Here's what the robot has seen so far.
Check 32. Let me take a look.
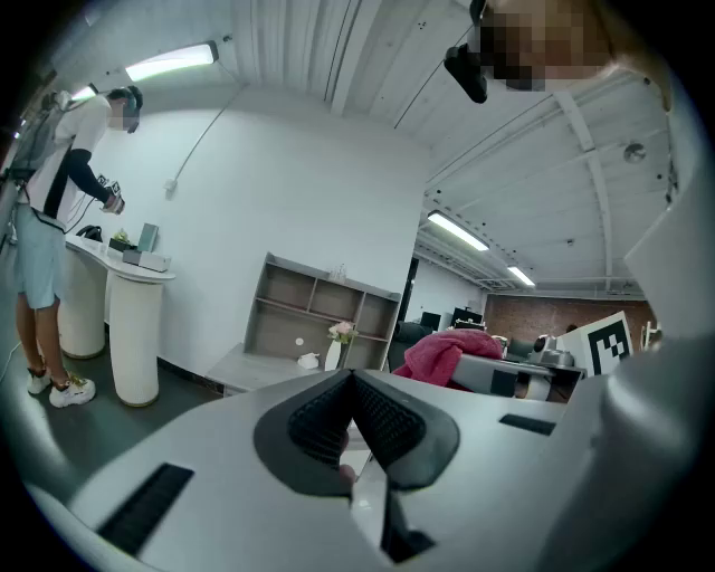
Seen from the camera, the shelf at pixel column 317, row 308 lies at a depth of 109.2 centimetres.
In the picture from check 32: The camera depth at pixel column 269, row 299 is 93.2 centimetres.
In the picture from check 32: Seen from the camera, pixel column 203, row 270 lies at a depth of 87.7 centimetres.
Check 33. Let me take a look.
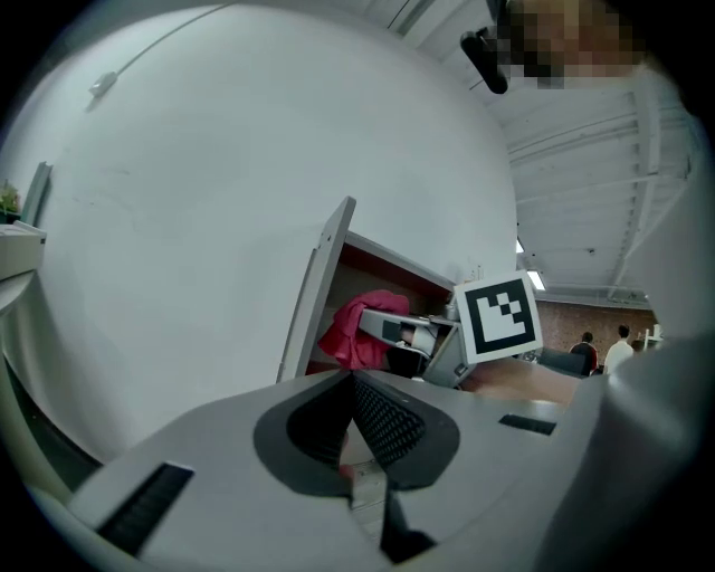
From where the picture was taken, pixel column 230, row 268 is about 25.4 centimetres away.
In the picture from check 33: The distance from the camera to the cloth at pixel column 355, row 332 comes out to 19.7 centimetres.
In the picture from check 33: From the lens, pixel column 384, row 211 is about 37.1 centimetres away.
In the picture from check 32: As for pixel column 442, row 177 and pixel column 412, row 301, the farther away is pixel column 412, row 301.
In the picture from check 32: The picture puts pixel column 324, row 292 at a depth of 110.7 centimetres.
